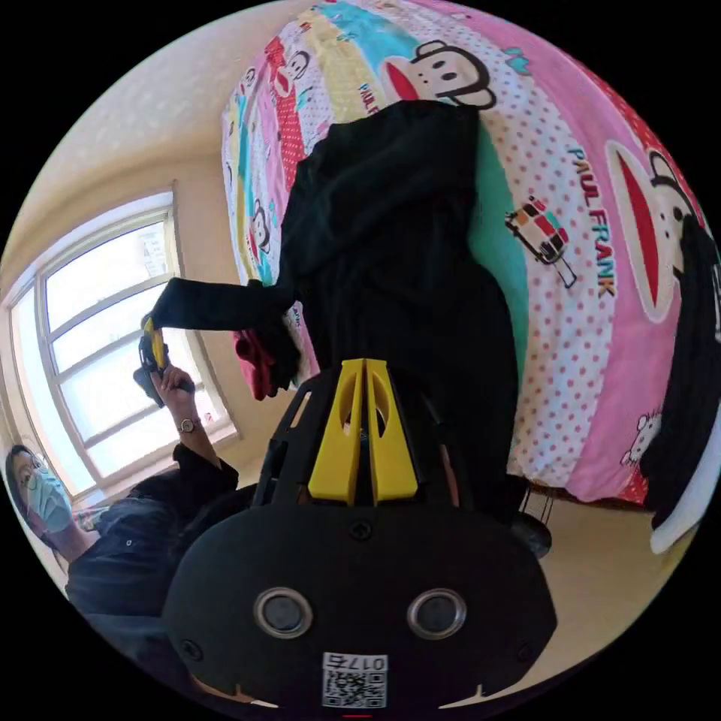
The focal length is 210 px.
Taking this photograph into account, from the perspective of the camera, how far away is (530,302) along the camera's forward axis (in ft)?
0.611

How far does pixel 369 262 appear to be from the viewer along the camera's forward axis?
0.957 feet

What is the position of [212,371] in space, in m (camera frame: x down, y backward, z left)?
(0.024, -1.176, 0.949)

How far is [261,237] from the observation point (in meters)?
0.573

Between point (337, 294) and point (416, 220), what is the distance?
19.2cm

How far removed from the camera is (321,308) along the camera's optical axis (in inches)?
17.03

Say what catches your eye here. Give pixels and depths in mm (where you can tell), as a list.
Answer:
- person (113, 526)
- black long sleeve (398, 248): 249 mm
- window (97, 338)

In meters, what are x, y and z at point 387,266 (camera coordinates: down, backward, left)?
(-0.141, -0.272, -0.041)

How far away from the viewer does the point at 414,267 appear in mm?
244

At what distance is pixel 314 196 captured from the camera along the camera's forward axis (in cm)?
31.1

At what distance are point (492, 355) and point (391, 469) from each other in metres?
0.224

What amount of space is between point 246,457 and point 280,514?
5.701ft

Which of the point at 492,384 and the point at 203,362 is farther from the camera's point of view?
the point at 203,362

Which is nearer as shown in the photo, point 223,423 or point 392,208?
point 392,208

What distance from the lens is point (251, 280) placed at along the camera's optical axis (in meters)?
0.619

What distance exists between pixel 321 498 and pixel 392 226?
29.9 cm

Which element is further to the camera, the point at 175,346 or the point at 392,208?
the point at 175,346

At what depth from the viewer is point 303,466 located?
0.065 metres
